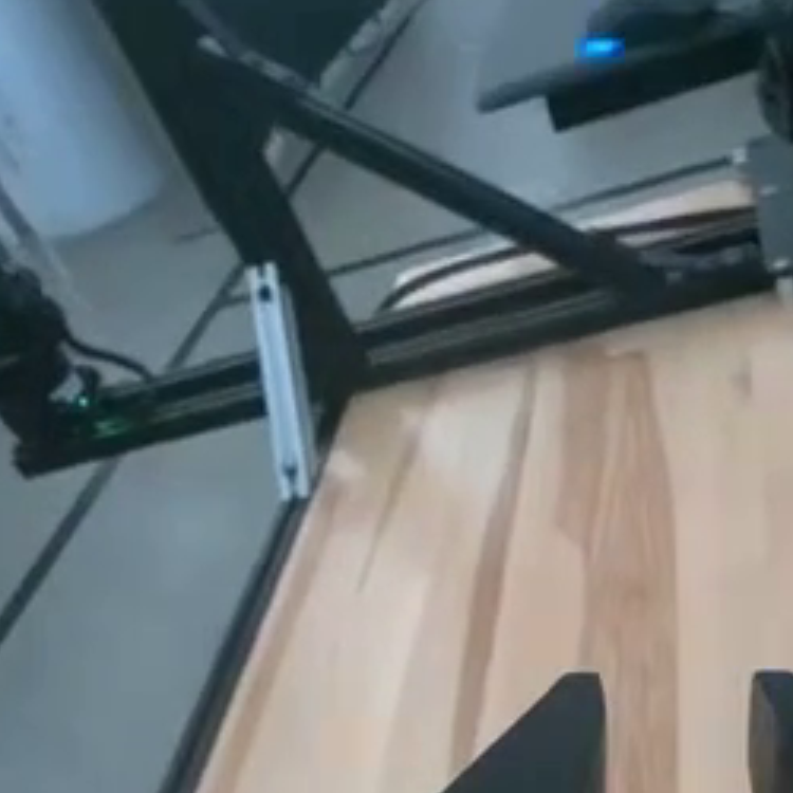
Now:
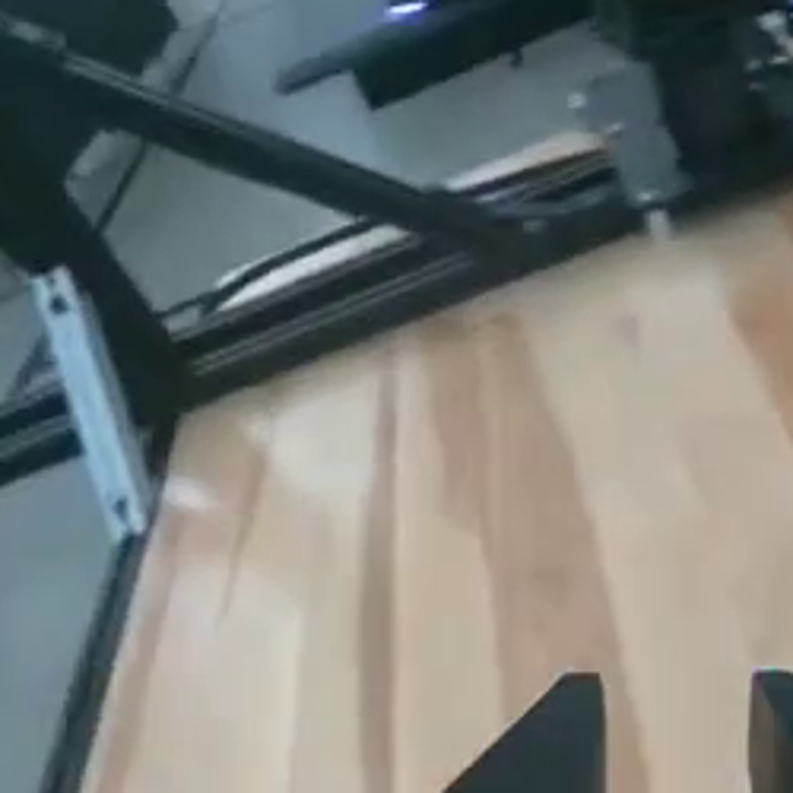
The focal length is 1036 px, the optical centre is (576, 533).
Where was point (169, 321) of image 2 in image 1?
[351, 312]
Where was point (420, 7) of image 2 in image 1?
[613, 47]
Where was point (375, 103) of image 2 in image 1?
[561, 126]
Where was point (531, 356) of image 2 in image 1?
[653, 393]
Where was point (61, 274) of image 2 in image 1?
[270, 267]
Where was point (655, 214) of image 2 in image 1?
[785, 279]
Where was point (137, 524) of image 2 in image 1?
[303, 489]
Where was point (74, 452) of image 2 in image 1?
[259, 415]
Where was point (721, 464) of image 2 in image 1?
out of view
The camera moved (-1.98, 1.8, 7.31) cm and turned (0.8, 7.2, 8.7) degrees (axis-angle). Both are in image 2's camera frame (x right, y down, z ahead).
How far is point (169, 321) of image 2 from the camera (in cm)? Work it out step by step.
Same point in image 1: (351, 312)
Lens distortion: small
Corrected for the turn = (351, 312) rotated by (-0.8, -7.2, -8.7) degrees = (180, 367)
Parallax in y = 367 - 321 = 46 px
Pixels from centre = 367 - 533 = -166 px
Depth = (focal length * move down - pixels from centre * move ahead) / parallax = (1036 * 1.8 - (-166) * 7.31) / 46 = (1864.8 - (-1213.46)) / 46 = 3078.26 / 46 = 66.9 cm
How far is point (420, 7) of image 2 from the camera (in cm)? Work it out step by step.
Same point in image 1: (613, 47)
Lens distortion: small
Corrected for the turn = (613, 47) rotated by (-0.8, -7.2, -8.7) degrees = (410, 71)
Parallax in y = 71 - 7 = 64 px
Pixels from centre = 71 - 533 = -462 px
Depth = (focal length * move down - pixels from centre * move ahead) / parallax = (1036 * 1.8 - (-462) * 7.31) / 64 = (1864.8 - (-3377.22)) / 64 = 5242.02 / 64 = 81.9 cm
